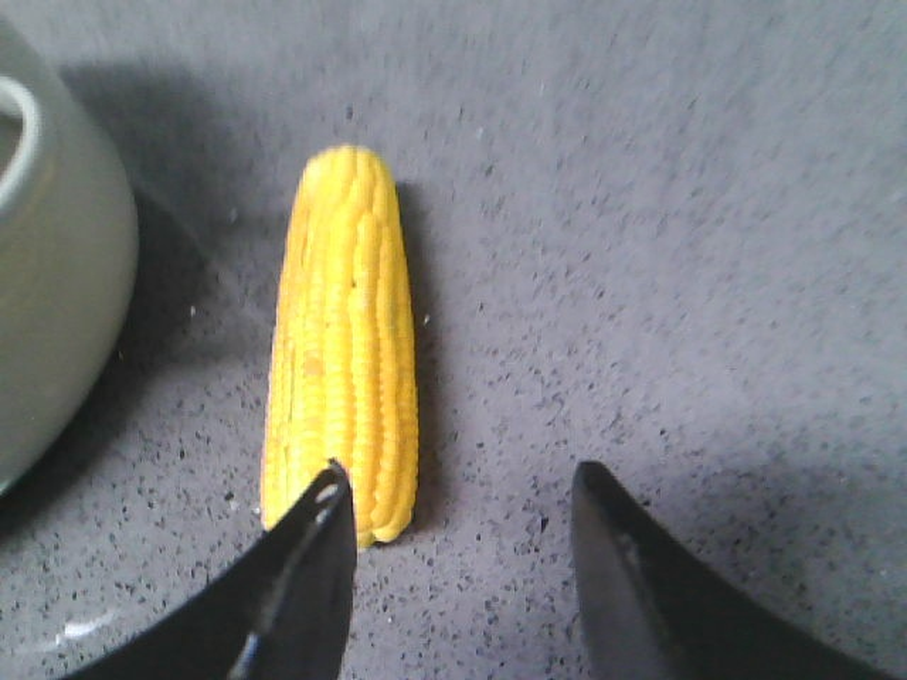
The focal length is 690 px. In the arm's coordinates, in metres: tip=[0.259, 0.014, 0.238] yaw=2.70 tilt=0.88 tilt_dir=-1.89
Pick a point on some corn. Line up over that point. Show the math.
Corn: at (342, 403)
Spot straight below the gripper: (522, 608)
Gap right in the image ≈ -0.049 m
Gap up in the image ≈ 0.057 m
Image right, in the arm's axes = (cos(yaw), sin(yaw)) = (cos(2.70), sin(2.70)) = (-0.904, 0.427)
Image up, in the arm's axes = (-sin(yaw), cos(yaw)) = (-0.427, -0.904)
Move = gap right * image right + gap up * image up = -0.049 * (-0.904, 0.427) + 0.057 * (-0.427, -0.904) = (0.020, -0.072) m
Goal = tip + move = (0.259, 0.014) + (0.020, -0.072) = (0.279, -0.058) m
Distance to move = sqrt(0.020^2 + (-0.072)^2) = 0.075 m
Already lined up (within 0.02 m)? 0.075 >= 0.02, so no
